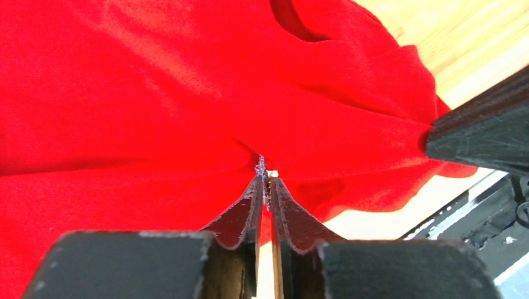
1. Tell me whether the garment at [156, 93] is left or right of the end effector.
left
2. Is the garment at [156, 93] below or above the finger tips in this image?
above
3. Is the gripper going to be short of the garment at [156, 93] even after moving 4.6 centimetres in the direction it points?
yes
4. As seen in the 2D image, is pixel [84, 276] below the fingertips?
yes
